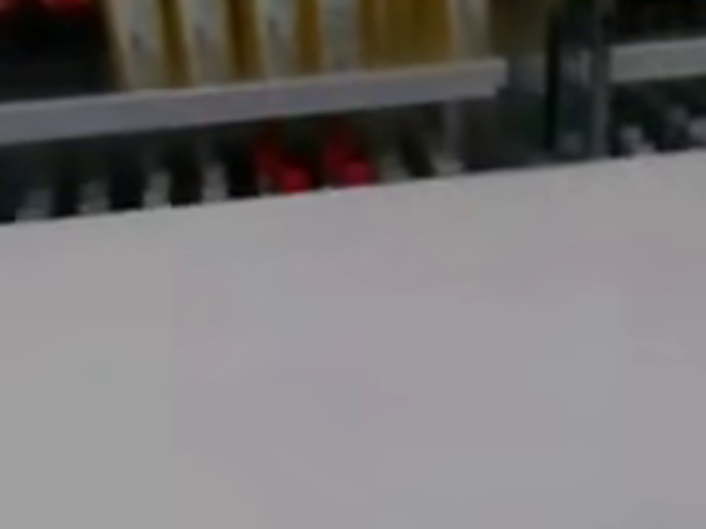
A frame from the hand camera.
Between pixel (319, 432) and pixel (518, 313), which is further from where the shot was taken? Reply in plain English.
Between pixel (518, 313) and pixel (319, 432), the one lying at greater depth is pixel (518, 313).

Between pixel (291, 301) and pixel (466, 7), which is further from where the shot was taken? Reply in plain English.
Between pixel (466, 7) and pixel (291, 301), the one lying at greater depth is pixel (466, 7).

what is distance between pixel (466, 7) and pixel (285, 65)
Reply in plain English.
Pixel (466, 7) and pixel (285, 65) are 0.211 m apart.

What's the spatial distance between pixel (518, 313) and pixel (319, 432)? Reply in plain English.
The segment joining pixel (518, 313) and pixel (319, 432) has a length of 0.135 m.

